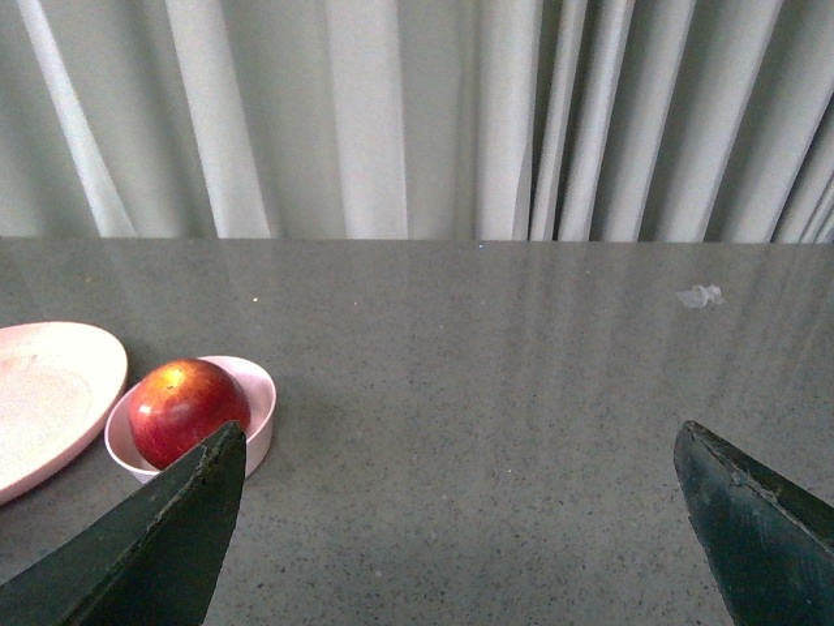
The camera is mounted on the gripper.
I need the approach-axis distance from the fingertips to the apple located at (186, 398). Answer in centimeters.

19.3 cm

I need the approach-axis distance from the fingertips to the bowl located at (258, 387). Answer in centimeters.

25.4 cm

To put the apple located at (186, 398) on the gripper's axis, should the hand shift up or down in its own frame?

Down

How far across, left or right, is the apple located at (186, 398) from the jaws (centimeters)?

Left: 16.1 cm

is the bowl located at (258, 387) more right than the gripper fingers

No

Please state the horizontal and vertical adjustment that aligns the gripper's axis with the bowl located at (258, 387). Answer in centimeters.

Left: 13.6 cm and down: 18.5 cm

